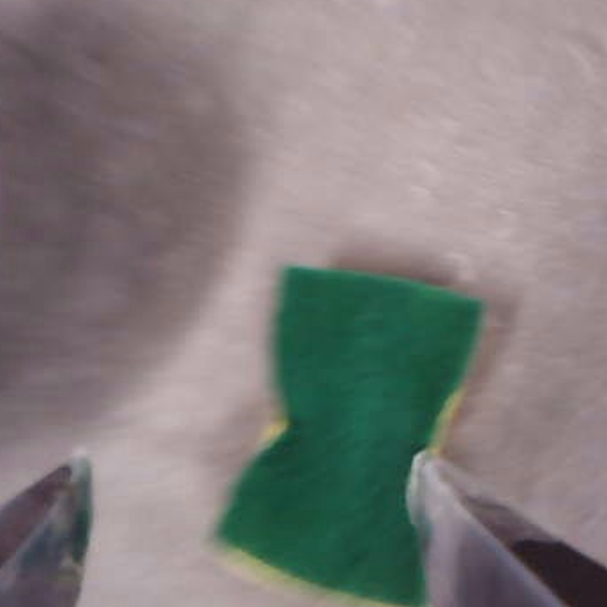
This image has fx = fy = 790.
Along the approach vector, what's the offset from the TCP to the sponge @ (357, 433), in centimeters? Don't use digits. eleven centimetres
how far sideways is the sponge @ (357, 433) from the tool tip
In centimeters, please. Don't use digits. three centimetres to the right
